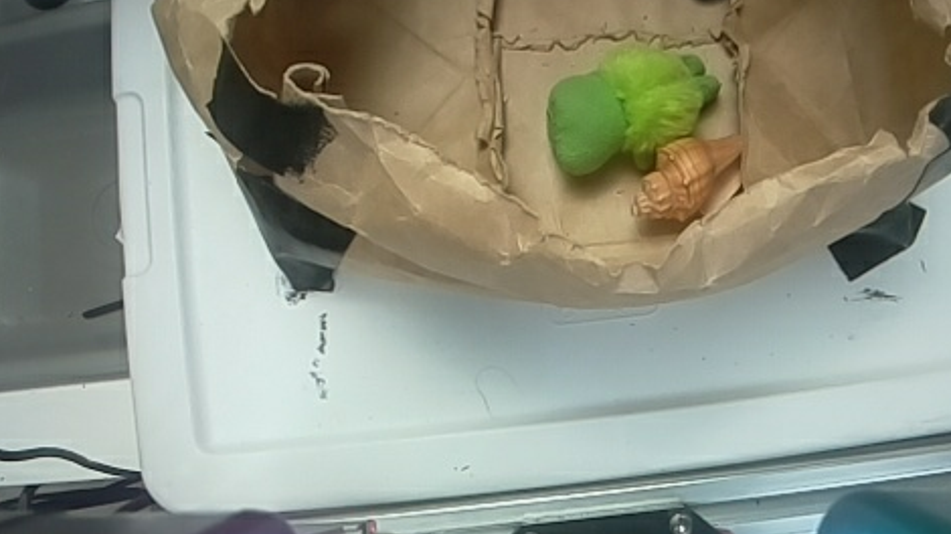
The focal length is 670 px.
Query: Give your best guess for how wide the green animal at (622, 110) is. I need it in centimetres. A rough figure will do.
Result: 4 centimetres
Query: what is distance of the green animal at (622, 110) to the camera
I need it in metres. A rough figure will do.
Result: 0.26 metres
